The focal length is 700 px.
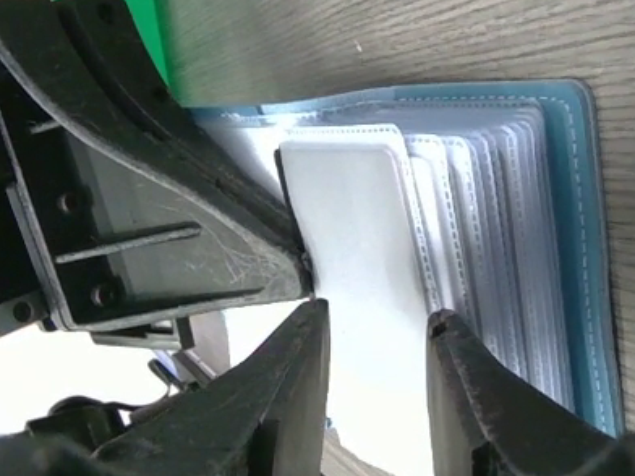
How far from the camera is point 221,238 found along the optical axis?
7.74 inches

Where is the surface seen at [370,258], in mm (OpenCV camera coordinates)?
(13, 5, 162)

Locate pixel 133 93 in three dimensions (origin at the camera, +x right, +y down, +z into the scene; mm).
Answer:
(-55, -44, 220)

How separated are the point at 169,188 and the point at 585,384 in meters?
0.118

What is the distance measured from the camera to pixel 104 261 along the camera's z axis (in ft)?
0.732

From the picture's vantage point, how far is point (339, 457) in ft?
1.146

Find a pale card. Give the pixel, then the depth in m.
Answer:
(352, 227), 0.165 m

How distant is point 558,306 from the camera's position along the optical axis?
144mm

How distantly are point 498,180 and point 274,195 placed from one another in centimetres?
8.5

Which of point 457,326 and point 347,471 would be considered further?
point 347,471

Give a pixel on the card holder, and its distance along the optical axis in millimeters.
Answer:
(588, 227), 134 millimeters

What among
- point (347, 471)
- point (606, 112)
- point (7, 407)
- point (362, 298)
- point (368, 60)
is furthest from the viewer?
point (7, 407)

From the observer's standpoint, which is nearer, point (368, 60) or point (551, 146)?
point (551, 146)

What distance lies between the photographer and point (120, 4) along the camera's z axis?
0.238 m

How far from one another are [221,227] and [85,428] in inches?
15.79

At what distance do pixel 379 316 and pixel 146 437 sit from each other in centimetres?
9.2

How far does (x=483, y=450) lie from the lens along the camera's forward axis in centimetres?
7.1

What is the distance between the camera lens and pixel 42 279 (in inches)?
8.60

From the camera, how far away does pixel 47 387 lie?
2.774 ft
